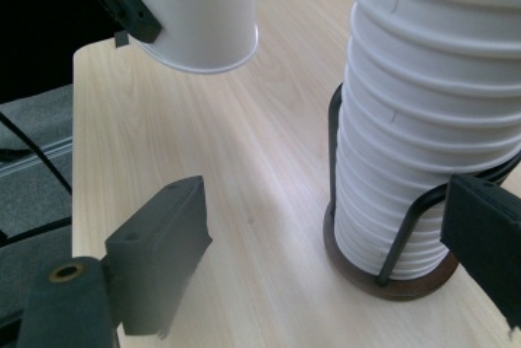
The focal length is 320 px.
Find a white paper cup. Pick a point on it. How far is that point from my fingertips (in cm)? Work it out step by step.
Where the fingertips would meet: pixel (321, 192), depth: about 11.2 cm
White paper cup: pixel (206, 42), depth: about 18.8 cm
Forward = object depth - fingertip depth = 18.8 - 11.2 = 7.6 cm
Right of the fingertips: about -6.3 cm
Down from the fingertips: about -8.5 cm
Straight-line distance = sqrt(forward^2 + right^2 + down^2) = sqrt(7.6^2 + (-6.3)^2 + (-8.5)^2) = 13.0 cm
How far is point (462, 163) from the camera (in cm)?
12.6
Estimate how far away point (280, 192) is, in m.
0.292
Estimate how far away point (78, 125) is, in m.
0.372
